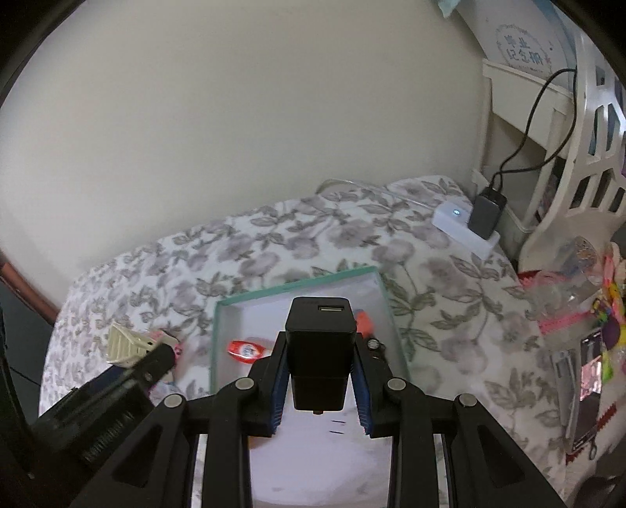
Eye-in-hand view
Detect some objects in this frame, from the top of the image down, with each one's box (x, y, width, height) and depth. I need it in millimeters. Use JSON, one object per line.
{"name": "black power adapter", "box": [468, 186, 39, 54], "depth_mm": 265}
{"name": "white power strip", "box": [432, 200, 68, 60], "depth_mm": 335}
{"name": "white tray", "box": [211, 267, 196, 241], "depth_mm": 208}
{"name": "black power adapter", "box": [285, 297, 71, 116], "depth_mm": 99}

